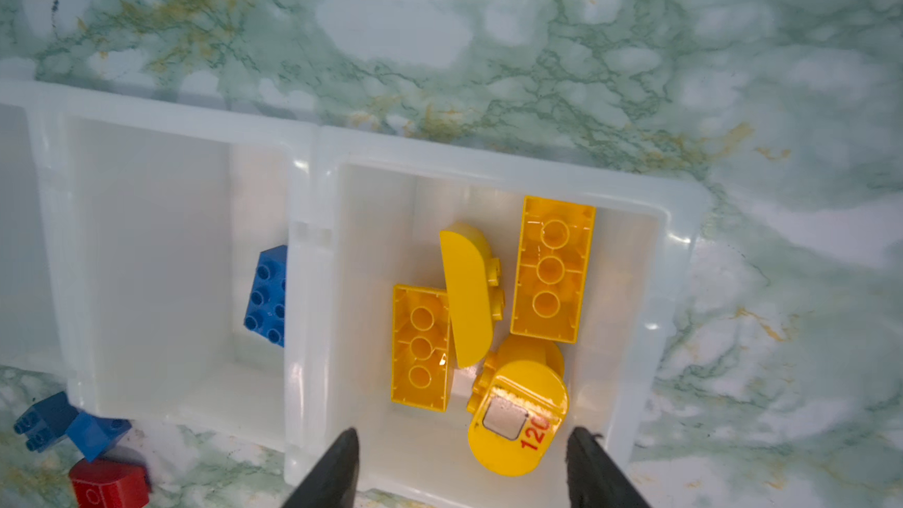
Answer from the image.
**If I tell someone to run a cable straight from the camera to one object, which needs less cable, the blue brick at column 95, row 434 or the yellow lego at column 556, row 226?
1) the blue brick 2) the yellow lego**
2

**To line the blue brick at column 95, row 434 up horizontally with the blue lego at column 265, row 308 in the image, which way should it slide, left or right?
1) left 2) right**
2

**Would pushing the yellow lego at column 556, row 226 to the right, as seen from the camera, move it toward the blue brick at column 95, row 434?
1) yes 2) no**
2

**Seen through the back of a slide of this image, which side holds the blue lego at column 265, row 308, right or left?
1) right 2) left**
1

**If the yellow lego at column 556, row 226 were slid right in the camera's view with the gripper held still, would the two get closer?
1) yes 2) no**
2

